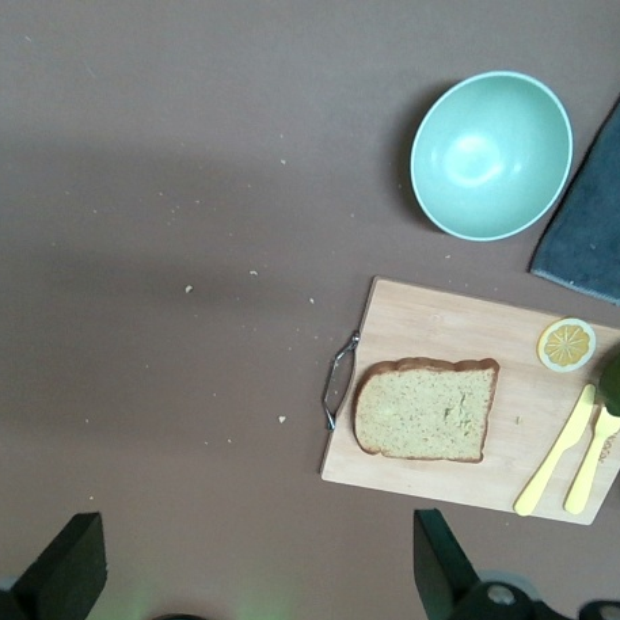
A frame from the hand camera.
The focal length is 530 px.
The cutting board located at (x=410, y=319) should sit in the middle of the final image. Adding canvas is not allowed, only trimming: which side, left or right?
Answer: left
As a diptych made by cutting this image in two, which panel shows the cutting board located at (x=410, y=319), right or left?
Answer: right
